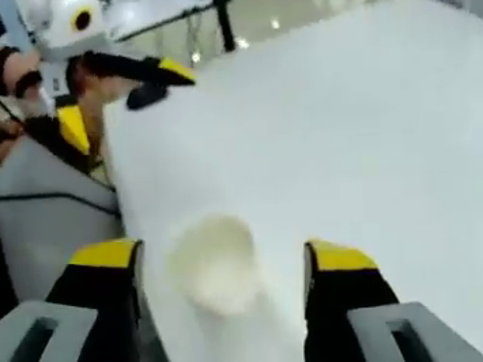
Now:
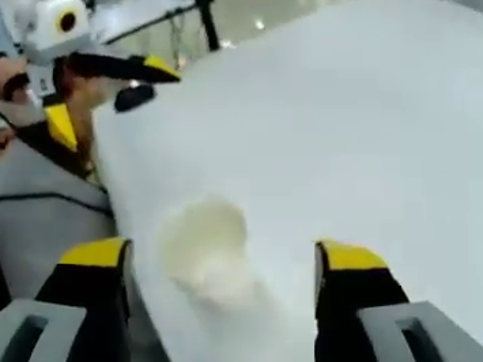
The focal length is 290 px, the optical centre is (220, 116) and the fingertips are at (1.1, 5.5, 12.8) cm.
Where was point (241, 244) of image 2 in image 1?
[247, 258]
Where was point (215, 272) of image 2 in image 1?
[219, 283]
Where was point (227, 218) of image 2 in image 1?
[234, 233]
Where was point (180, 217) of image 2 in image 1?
[187, 231]
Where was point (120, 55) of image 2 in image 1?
[135, 56]
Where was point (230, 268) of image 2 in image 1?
[235, 280]
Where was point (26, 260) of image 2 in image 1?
[33, 261]
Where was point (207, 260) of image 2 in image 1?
[211, 271]
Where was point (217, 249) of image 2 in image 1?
[222, 262]
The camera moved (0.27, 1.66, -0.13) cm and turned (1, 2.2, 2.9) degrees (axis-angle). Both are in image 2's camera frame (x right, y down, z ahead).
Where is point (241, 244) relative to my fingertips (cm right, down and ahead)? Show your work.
Match in image 1: (247, 258)
Lens distortion: too large to triangulate
Depth ≈ 18.4 cm
Right of the camera ≈ 1.4 cm
Down from the camera ≈ 8.7 cm
Offset = (right, down, depth) − fingertips = (1.4, 8.7, 18.4) − (1.1, 5.5, 12.8) = (0.3, 3.2, 5.6) cm
Between the fingers? no
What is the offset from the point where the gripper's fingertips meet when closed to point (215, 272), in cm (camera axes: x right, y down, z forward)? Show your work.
Match in image 1: (219, 283)
Lens distortion: too large to triangulate
Depth ≈ 17.2 cm
Right of the camera ≈ -0.3 cm
Down from the camera ≈ 10.4 cm
Offset = (right, down, depth) − fingertips = (-0.3, 10.4, 17.2) − (1.1, 5.5, 12.8) = (-1.4, 4.9, 4.4) cm
Between the fingers? no
